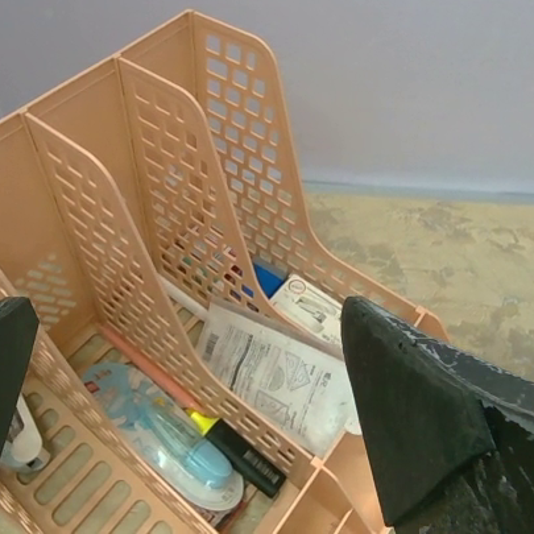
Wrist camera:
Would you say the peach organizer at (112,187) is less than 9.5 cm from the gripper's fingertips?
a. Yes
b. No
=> b. No
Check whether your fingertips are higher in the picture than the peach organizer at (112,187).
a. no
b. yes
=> a. no
